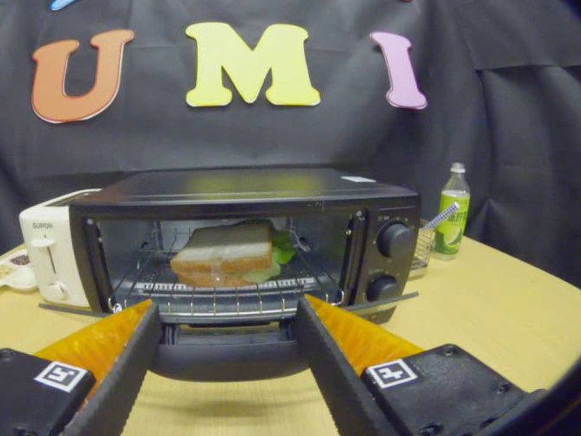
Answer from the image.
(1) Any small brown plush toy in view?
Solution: nope
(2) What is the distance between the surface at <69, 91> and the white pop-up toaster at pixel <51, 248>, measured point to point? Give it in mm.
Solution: 526
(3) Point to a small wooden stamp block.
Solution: no small wooden stamp block in view
